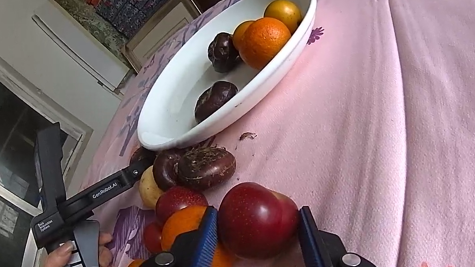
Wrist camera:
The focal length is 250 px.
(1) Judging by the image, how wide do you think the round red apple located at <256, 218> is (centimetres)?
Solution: 3.8 cm
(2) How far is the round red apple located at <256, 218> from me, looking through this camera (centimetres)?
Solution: 10.8 cm
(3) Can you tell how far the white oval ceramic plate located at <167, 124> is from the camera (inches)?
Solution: 11.0 in
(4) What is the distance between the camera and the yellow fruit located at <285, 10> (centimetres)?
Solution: 20.3 cm
